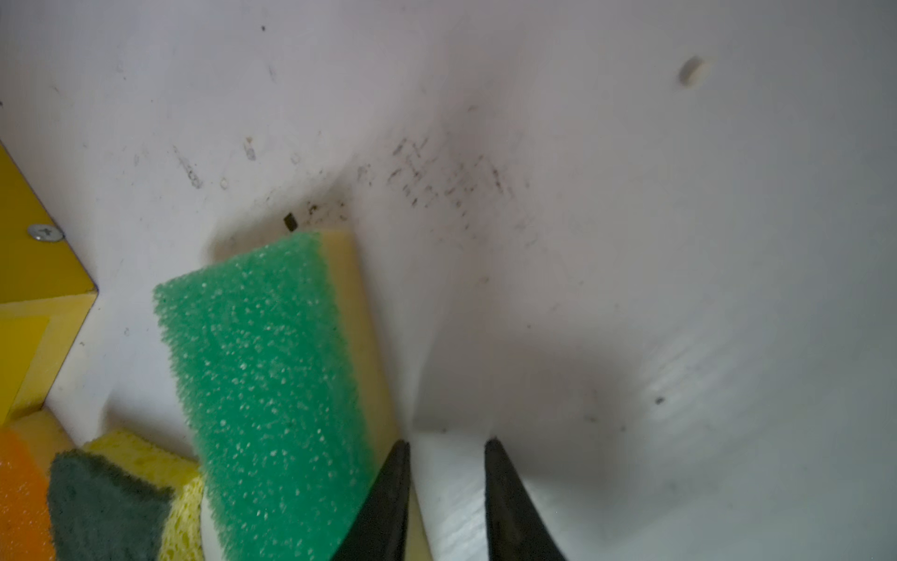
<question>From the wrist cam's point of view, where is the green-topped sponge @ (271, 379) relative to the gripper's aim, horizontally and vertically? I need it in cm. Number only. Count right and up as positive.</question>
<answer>(-5.3, 2.0)</answer>
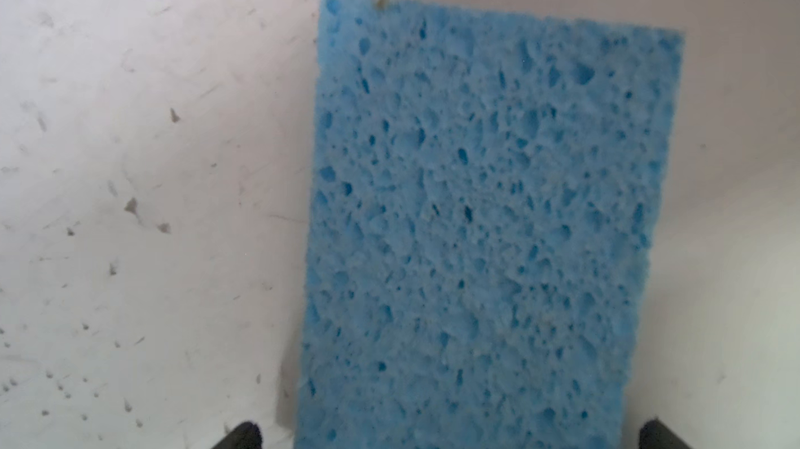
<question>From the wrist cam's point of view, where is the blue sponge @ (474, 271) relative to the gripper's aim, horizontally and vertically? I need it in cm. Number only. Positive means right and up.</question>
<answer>(0.5, 4.3)</answer>
